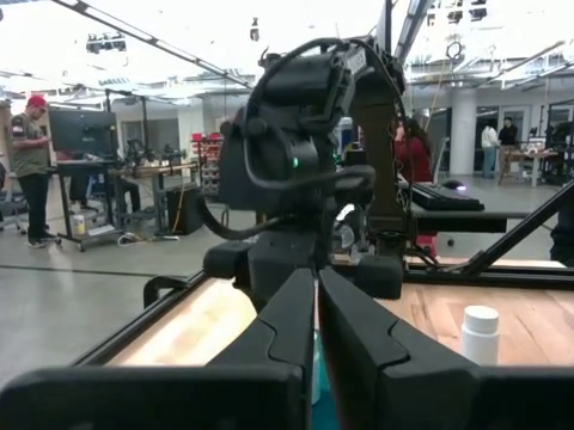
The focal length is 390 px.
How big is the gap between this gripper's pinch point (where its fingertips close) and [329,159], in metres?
0.222

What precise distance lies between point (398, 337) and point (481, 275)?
0.748m

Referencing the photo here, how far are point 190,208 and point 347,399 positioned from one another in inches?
168.57

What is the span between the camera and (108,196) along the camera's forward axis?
3960mm

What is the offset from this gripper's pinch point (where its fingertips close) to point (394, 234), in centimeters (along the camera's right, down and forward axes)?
(19.1, 1.7, 61.8)

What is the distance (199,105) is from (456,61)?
10.460 feet

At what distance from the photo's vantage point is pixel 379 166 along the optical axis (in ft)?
2.180

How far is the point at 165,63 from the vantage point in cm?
497.8

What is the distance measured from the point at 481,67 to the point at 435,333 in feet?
15.474

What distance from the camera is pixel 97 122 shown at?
394.1 centimetres

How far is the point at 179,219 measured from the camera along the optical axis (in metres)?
4.199

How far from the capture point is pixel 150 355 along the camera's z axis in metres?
0.509

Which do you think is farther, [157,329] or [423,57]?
[423,57]

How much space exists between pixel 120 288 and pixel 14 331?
2.287ft

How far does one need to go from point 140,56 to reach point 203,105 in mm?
996

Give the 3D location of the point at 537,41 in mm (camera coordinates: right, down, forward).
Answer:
(2759, -1918, 4288)

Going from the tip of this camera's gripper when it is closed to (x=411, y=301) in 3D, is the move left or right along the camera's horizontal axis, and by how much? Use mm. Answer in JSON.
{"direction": "right", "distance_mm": 203}

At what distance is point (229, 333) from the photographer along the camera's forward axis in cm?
56.6

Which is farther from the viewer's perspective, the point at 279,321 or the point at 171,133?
the point at 171,133

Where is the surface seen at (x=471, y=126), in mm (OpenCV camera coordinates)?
(2122, -1025, 4478)

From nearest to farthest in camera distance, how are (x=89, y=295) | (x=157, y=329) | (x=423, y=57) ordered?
1. (x=157, y=329)
2. (x=89, y=295)
3. (x=423, y=57)

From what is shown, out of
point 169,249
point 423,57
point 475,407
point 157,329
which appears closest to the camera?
point 475,407

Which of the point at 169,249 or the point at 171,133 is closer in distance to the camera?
the point at 169,249

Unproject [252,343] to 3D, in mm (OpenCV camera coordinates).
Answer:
(-6, 22, 65)

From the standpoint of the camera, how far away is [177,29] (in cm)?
468.0

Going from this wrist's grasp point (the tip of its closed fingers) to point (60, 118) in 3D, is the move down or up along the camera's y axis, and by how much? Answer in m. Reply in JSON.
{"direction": "up", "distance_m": 0.946}

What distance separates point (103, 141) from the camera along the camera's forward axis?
3980 mm
